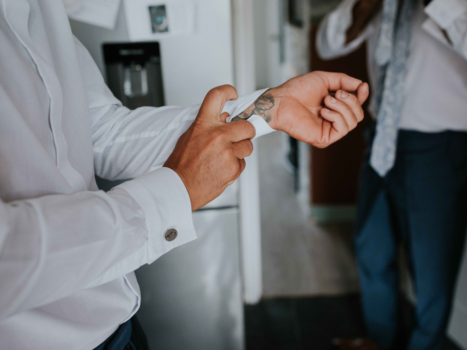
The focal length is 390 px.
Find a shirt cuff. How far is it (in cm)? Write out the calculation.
Pixel: (163, 209)
Opposite edges: (153, 171), (172, 248)
Size in the image = √((172 - 153)² + (248 - 171)²) = 79 px
Actual size ≈ 10.0 cm
Depth = focal length × actual size / size in the image = 390 × 10.0 / 79 = 49.4 cm
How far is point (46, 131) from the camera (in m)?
0.49
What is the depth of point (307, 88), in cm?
59.9
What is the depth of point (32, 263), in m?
0.39
